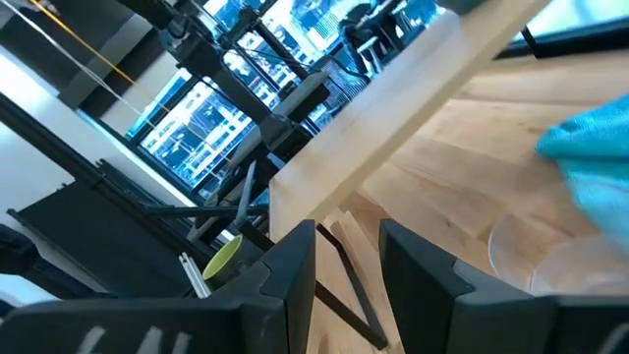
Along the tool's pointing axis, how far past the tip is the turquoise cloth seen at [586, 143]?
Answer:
I'd say 16.1 cm.
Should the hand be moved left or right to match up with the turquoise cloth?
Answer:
I'd say right.
